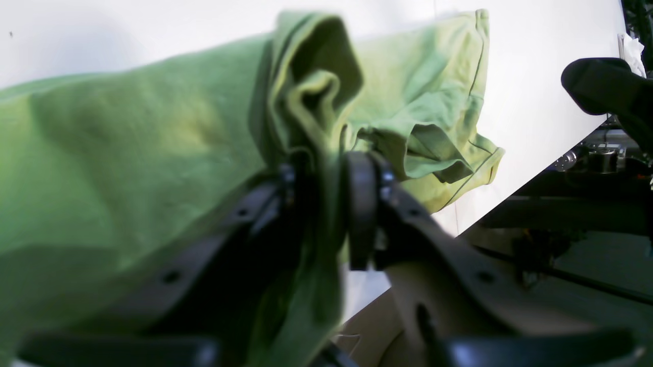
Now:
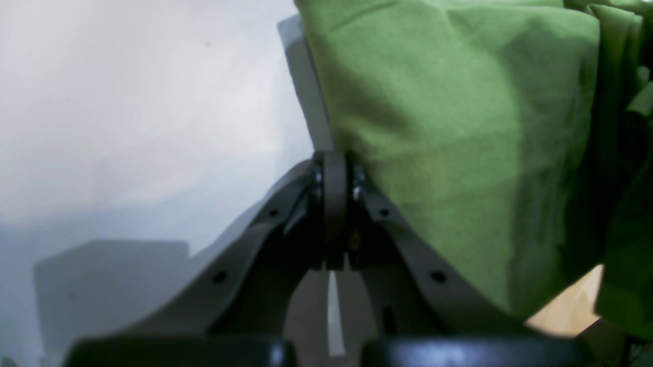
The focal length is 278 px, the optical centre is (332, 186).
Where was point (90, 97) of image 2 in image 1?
out of view
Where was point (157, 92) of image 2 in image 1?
out of view
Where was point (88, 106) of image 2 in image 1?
out of view
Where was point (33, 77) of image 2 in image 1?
out of view
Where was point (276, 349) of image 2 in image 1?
on the gripper
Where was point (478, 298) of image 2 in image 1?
on the gripper
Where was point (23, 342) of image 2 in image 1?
out of view
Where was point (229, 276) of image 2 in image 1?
on the gripper
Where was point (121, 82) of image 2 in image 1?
out of view
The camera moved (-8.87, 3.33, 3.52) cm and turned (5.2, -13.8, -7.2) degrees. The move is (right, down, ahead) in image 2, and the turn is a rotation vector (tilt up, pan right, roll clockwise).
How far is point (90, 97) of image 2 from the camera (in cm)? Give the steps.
Match in image 1: out of view, so can't triangulate
Depth ≈ 8.8 cm
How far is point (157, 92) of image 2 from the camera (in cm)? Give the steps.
Match in image 1: out of view, so can't triangulate
Depth ≈ 9.4 cm
